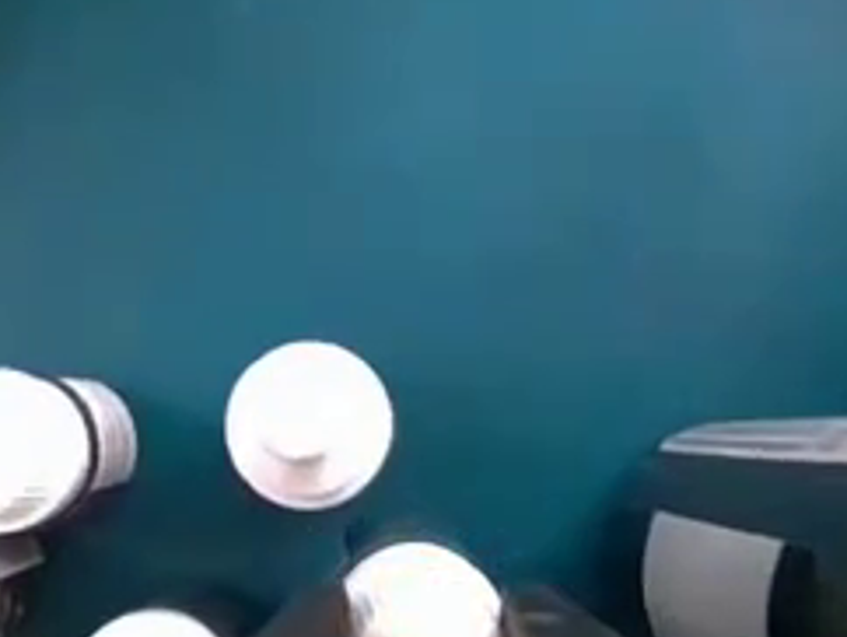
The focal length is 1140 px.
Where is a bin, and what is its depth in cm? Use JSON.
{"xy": [701, 110], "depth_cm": 15.5}
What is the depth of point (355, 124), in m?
0.156
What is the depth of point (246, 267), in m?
0.156
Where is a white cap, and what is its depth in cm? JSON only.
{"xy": [313, 411], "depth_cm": 11.7}
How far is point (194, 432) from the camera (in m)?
0.155
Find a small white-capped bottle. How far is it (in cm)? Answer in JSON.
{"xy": [15, 442], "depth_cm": 11.4}
